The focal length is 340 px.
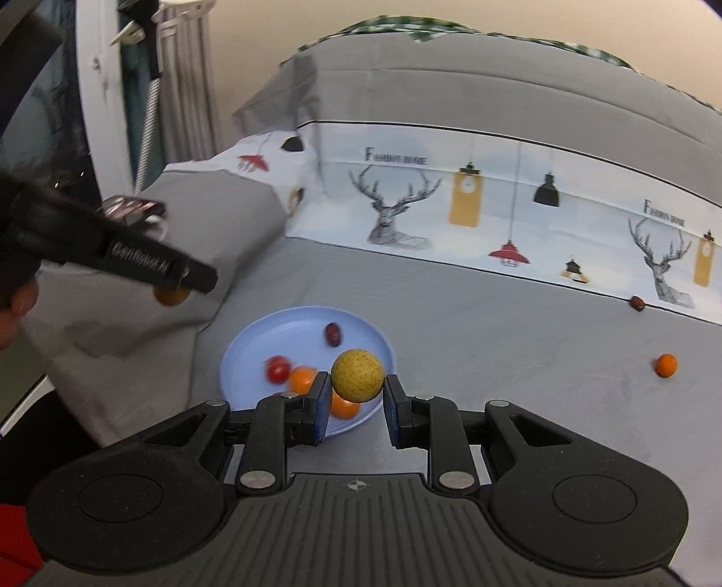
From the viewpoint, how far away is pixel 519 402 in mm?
345

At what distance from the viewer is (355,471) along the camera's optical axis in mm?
290

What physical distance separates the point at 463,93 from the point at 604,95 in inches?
12.11

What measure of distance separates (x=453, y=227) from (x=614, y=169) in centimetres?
37.9

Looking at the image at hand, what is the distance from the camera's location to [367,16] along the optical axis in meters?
0.65

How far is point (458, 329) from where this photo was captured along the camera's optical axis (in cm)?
44.8

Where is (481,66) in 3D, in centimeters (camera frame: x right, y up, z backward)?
(24.5, 47.2, -52.0)

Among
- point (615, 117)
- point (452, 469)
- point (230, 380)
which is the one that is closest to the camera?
point (452, 469)

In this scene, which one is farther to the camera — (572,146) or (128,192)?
(128,192)

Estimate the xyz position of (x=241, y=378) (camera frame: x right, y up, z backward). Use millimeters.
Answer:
(-136, -88, -371)

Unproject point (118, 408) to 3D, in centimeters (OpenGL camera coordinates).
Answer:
(-24.3, -10.8, -26.7)

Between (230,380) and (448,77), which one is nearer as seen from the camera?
(230,380)

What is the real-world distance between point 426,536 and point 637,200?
768 mm

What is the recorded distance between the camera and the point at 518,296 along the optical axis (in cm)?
50.1

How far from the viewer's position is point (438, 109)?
1.920 ft

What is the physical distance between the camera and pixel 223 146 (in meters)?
1.03

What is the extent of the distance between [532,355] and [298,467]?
0.32 m

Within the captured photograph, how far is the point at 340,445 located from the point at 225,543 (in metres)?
0.29

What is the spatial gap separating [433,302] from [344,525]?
1.524 ft

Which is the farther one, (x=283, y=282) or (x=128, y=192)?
(x=128, y=192)

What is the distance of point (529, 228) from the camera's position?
60.2 cm

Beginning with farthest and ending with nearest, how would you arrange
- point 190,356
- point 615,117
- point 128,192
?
point 128,192, point 615,117, point 190,356

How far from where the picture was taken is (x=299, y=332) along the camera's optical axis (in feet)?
1.44
